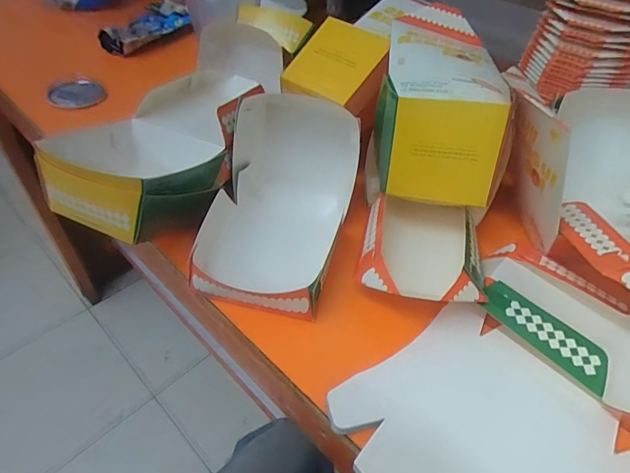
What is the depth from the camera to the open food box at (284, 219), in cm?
37.2
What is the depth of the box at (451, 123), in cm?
39.8
